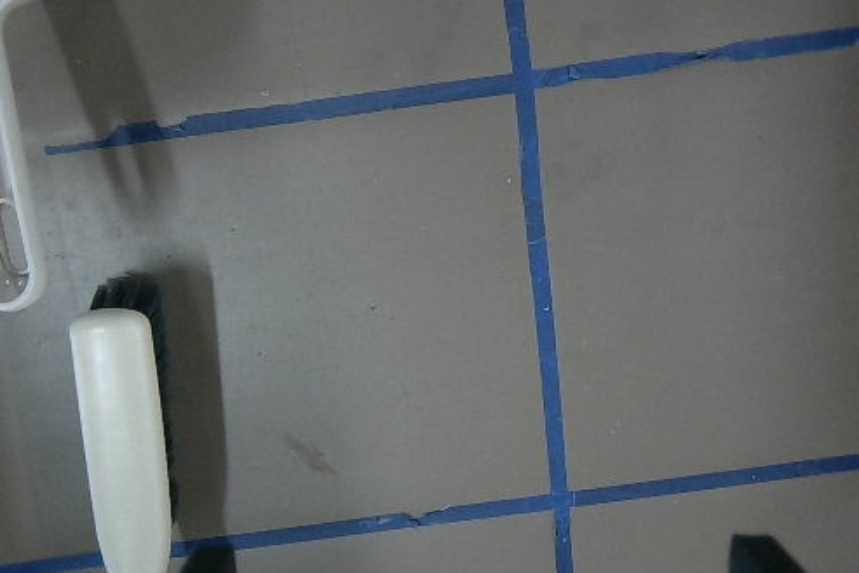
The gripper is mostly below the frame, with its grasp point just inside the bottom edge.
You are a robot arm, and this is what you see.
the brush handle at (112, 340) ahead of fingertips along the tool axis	0.226 m.
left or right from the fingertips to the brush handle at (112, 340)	Left.
